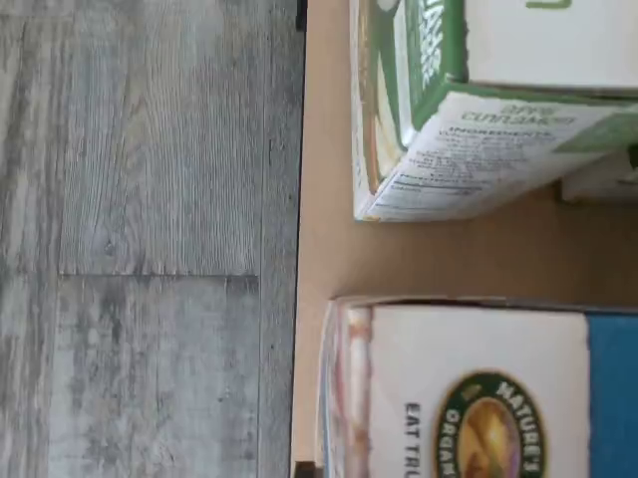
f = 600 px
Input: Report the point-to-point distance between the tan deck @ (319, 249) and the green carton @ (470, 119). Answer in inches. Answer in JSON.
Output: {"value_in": 7.4}
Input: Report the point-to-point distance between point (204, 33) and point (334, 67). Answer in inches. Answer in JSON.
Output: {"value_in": 5.2}
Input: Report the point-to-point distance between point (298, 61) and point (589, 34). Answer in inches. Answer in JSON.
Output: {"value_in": 12.3}
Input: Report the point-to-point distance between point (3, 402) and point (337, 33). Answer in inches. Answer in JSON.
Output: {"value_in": 12.2}
